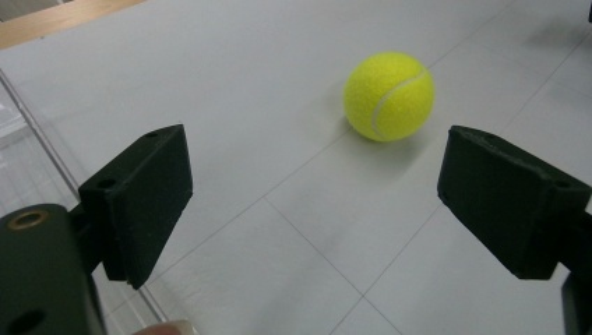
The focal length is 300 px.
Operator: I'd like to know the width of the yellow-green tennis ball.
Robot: Width-wise, the yellow-green tennis ball comes in at 0.062 meters.
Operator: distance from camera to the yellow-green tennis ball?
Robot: Along the camera's viewing axis, the yellow-green tennis ball is 0.203 meters out.
